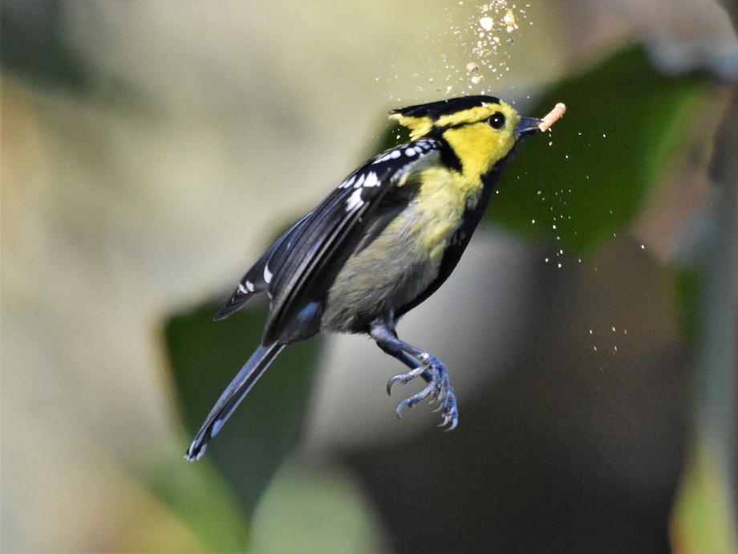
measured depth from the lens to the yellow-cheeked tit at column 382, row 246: 344 millimeters
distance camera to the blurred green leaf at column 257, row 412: 380 millimeters
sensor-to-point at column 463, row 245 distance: 353 millimeters
